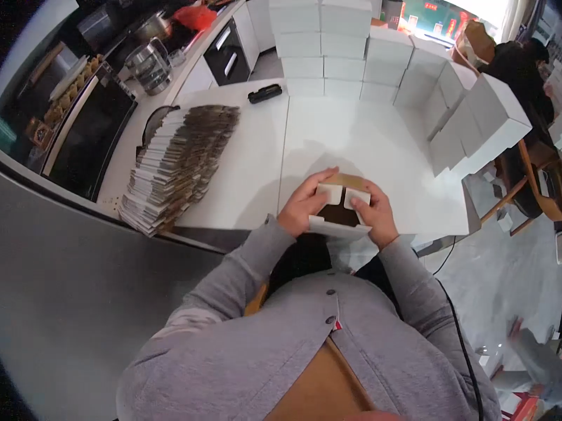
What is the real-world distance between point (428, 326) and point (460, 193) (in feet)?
1.281

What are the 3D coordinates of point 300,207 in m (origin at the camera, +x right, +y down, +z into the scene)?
(0.037, -0.006, 0.403)

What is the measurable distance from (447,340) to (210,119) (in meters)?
0.732

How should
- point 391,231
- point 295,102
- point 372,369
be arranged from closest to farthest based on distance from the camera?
point 372,369
point 391,231
point 295,102

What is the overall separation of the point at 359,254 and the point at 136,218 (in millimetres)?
1232

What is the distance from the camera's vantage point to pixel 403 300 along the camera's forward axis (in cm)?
36.4

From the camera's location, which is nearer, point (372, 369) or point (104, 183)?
point (372, 369)

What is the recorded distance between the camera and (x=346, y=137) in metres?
0.571

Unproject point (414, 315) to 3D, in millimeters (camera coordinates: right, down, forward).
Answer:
(267, 215, 337)

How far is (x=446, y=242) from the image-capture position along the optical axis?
700mm

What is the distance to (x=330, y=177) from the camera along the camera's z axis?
432 mm

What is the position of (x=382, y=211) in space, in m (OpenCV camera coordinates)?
(0.204, 0.001, 0.403)

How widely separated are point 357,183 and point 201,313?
399 mm

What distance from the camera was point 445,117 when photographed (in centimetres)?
39.0

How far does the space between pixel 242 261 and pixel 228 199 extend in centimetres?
20.7

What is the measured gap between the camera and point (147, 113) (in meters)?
0.703

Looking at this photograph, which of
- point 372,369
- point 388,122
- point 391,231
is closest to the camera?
point 372,369

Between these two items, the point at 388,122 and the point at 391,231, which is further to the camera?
the point at 388,122

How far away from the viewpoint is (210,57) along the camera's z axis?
3.341 feet

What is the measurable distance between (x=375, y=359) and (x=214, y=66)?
1.541 meters

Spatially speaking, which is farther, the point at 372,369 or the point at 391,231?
the point at 391,231

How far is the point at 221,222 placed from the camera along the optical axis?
1.790ft

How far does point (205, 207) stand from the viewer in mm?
566
